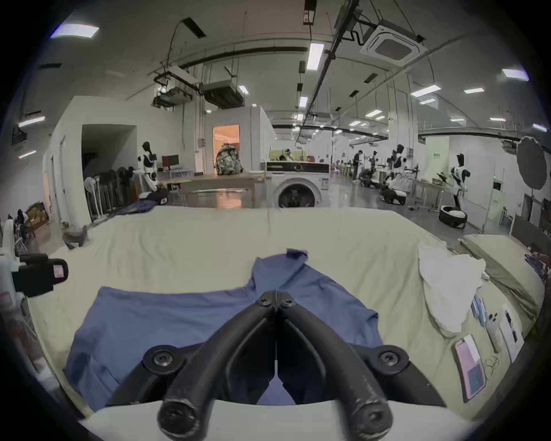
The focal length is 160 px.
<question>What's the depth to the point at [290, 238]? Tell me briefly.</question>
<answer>Seen from the camera, the point at [290, 238] lies at a depth of 0.60m.</answer>
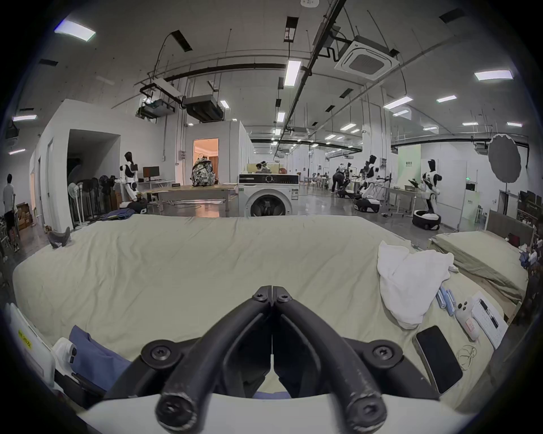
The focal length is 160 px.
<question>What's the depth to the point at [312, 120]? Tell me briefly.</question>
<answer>Seen from the camera, the point at [312, 120] lies at a depth of 7.41m.</answer>
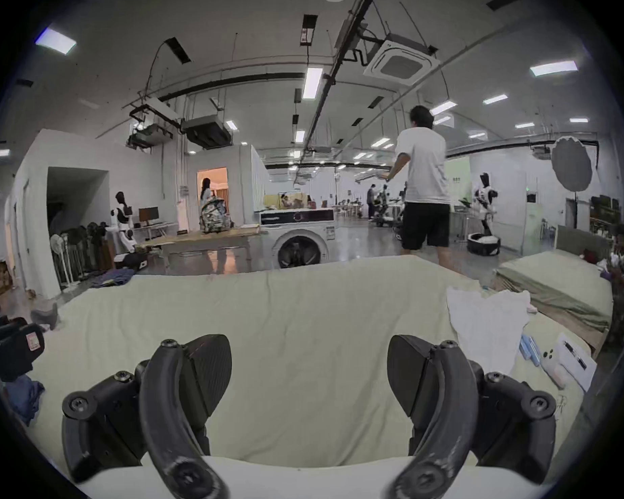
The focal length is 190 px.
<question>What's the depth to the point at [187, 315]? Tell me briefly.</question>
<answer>Seen from the camera, the point at [187, 315] lies at a depth of 0.52m.</answer>
